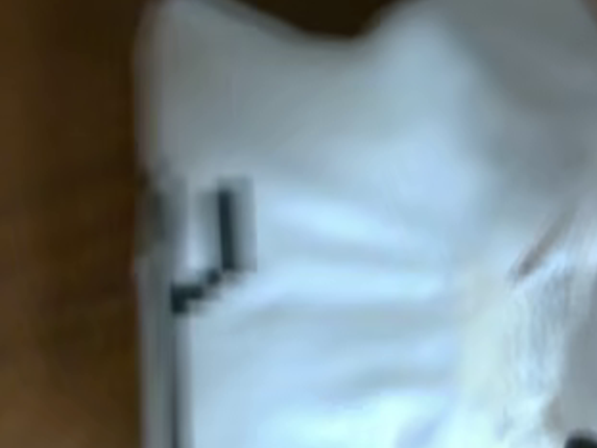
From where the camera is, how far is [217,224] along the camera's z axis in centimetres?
19.5

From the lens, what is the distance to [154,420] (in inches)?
7.79

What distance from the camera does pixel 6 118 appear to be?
181mm

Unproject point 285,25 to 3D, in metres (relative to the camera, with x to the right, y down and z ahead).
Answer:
(-0.005, -0.069, 0.220)

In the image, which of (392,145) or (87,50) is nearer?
(87,50)

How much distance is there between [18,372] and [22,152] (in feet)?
0.22

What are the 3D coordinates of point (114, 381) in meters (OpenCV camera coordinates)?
(-0.060, 0.051, 0.195)

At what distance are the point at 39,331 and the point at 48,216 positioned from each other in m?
0.04

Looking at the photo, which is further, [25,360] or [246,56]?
[246,56]

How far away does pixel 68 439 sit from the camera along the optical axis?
18.9cm

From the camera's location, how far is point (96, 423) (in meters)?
0.19

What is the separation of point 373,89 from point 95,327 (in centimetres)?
12.2

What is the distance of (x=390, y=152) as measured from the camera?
8.60 inches

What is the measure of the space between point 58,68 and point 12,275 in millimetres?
64

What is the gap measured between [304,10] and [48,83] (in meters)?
0.09

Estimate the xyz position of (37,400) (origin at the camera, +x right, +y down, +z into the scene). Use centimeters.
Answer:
(-8.1, 5.4, 18.5)

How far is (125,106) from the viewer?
19.6 centimetres

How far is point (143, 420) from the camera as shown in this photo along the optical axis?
200 millimetres

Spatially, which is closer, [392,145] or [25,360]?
[25,360]

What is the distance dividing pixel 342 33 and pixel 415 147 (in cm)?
5.0

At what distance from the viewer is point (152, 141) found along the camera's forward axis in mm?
199
